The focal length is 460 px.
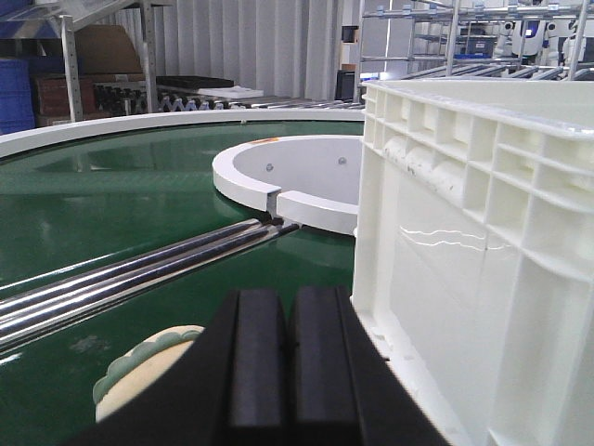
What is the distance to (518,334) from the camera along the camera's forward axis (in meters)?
0.216

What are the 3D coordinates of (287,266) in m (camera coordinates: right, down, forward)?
(0.001, 0.077, 0.550)

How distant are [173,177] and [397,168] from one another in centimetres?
66.5

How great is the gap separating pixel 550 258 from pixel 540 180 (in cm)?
3.4

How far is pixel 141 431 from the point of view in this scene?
65 mm

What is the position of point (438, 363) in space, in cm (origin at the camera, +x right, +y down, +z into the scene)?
(10.3, 10.9, 31.2)

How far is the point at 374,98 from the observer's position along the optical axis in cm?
39.5

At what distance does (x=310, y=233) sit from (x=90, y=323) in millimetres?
317

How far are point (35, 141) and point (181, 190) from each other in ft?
1.884

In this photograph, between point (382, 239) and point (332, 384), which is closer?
point (332, 384)

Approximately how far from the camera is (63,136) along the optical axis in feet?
4.085

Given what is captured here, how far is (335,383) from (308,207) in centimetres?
56.6

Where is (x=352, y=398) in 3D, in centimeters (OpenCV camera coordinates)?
(1.1, 3.3, 7.7)

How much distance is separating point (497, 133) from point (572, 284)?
78 mm

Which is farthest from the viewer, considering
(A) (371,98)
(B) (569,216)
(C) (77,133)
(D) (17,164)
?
(C) (77,133)

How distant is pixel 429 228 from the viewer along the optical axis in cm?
30.7

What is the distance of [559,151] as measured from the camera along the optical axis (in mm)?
189

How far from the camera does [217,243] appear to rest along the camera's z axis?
1.974 ft

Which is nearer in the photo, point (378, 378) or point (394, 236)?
point (378, 378)

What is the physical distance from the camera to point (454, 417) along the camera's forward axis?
297 mm

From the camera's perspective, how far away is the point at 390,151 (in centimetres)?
36.4

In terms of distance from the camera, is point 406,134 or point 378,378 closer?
point 378,378

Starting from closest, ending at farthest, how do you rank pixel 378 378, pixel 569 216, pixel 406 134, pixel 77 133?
pixel 378 378 → pixel 569 216 → pixel 406 134 → pixel 77 133
